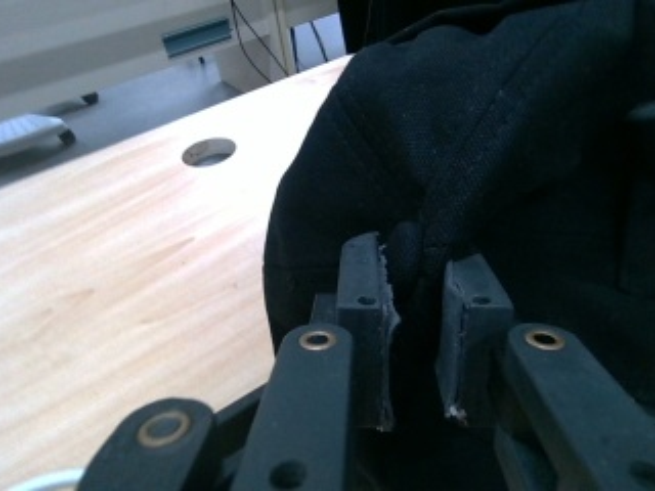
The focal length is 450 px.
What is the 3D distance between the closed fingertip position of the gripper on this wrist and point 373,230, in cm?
1.4

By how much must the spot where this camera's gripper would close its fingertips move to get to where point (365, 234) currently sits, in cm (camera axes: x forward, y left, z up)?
(1.3, 0.8, 0.5)

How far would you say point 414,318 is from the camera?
96mm

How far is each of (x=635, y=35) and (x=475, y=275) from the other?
0.088 m

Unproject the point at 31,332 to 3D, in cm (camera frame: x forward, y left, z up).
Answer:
(27.9, 17.7, -5.2)

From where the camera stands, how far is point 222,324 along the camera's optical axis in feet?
0.868

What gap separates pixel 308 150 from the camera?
0.128 metres

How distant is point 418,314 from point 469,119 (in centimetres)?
4.5

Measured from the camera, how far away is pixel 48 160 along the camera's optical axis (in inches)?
60.98

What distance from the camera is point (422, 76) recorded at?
11.2 cm

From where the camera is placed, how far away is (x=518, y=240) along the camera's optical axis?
139 millimetres

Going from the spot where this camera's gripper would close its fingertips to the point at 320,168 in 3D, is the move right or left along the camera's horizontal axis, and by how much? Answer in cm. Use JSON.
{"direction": "left", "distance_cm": 2.0}

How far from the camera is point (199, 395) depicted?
0.232 metres

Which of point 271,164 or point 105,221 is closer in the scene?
point 105,221

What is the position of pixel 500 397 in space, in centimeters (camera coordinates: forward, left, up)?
(7.2, -2.9, -2.6)

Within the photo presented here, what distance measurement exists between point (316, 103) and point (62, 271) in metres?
0.276

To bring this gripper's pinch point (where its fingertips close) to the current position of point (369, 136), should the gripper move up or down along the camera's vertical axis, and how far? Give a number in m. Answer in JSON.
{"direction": "up", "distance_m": 0.031}

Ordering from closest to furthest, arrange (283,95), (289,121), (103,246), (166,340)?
(166,340), (103,246), (289,121), (283,95)

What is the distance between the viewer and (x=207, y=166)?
1.291 feet

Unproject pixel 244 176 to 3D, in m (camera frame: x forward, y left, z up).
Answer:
(0.376, 0.068, 0.057)

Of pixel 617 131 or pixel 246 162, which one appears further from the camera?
pixel 246 162

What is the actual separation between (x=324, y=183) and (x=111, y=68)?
54.04 inches

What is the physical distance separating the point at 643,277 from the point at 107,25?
139.6 cm

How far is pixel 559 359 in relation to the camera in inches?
2.44

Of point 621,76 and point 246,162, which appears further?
point 246,162

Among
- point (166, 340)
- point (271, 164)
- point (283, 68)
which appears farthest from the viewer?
point (283, 68)

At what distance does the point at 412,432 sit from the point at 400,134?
0.076 metres
